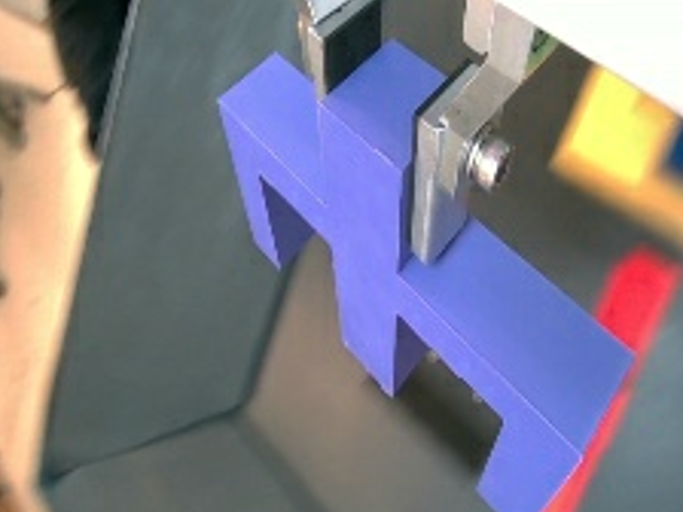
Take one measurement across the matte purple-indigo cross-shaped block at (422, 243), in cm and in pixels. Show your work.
Physical size: about 15.2 cm
Edges: (266, 63), (589, 436)
Apparent size = sqrt((589 - 266)^2 + (436 - 63)^2) = 493 px
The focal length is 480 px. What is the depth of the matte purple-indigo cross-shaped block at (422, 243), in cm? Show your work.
Depth = focal length * physical size / apparent size = 480 * 15.2 / 493 = 14.8 cm
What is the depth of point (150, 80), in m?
0.47
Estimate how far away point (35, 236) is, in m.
2.87
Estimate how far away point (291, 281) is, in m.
0.54
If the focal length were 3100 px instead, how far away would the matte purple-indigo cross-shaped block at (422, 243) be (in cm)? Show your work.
Depth = focal length * physical size / apparent size = 3100 * 15.2 / 493 = 95.6 cm
